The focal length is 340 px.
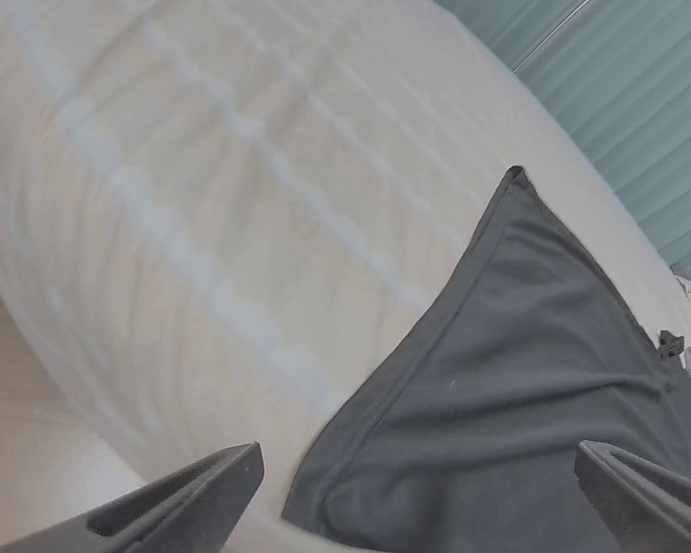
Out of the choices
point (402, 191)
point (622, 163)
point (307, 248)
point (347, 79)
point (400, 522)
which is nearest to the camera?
point (400, 522)

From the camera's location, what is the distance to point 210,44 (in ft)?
0.689

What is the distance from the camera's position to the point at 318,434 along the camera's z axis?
13.1 cm

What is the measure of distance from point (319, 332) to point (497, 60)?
4.233 feet

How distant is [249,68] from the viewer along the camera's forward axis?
0.217m

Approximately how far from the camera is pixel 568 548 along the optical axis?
0.135m

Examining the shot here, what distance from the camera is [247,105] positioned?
0.198 metres

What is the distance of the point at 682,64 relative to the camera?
0.846 metres

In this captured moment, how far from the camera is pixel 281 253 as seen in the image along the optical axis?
162 mm

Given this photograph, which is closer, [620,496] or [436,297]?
[620,496]

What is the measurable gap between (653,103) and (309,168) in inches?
66.94

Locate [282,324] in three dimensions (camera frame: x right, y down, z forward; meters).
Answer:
(-0.027, 0.020, 0.146)

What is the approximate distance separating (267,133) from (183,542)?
0.194 m

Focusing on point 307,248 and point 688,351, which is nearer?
point 307,248

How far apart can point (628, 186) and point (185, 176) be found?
1.814 m

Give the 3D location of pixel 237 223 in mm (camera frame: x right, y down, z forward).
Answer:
(-50, -24, 158)

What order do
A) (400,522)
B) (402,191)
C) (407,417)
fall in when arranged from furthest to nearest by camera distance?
(402,191) → (407,417) → (400,522)

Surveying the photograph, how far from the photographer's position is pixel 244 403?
13.1cm

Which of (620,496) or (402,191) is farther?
(402,191)

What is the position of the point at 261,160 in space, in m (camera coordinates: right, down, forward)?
(-0.047, -0.062, 0.183)

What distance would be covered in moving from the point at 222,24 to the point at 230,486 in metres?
0.297

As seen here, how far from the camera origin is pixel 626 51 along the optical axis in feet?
3.190

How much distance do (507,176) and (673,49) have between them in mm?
1491
